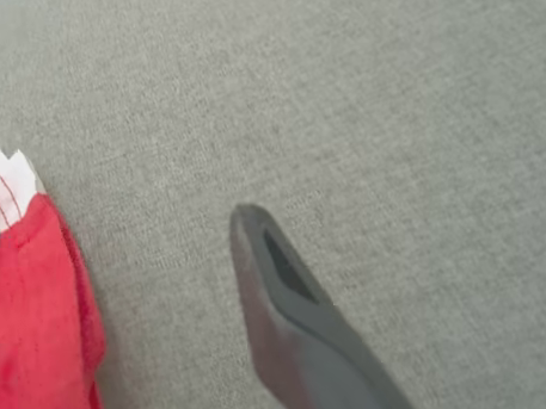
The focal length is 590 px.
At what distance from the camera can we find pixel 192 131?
0.209m

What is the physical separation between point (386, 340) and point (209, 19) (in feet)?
0.526

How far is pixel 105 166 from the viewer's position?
0.206m

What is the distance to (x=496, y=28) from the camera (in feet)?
0.721

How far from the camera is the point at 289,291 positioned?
0.088 m

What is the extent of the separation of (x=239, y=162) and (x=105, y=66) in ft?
0.309

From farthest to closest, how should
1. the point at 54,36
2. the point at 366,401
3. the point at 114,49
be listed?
the point at 54,36 > the point at 114,49 > the point at 366,401

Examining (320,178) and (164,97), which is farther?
(164,97)

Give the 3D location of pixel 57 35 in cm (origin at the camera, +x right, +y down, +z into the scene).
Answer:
(-10.9, -8.7, 28.2)

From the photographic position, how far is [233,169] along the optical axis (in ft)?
0.641

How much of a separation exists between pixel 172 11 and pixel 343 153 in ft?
0.415

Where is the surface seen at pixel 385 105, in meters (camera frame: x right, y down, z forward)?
(0.035, -0.033, 0.203)

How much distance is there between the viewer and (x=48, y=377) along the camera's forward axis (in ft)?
0.483

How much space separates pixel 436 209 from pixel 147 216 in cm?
8.5

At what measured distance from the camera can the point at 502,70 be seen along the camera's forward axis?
0.205m

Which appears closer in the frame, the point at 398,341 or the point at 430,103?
the point at 398,341

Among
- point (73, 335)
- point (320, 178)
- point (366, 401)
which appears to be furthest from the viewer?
point (320, 178)

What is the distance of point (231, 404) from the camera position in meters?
0.152

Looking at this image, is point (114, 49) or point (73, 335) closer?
point (73, 335)

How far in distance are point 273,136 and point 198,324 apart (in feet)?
0.230

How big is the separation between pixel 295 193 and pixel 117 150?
7.0 centimetres

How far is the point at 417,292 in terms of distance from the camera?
0.163m

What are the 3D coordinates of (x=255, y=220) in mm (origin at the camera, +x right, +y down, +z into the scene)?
(-3, 3, 100)
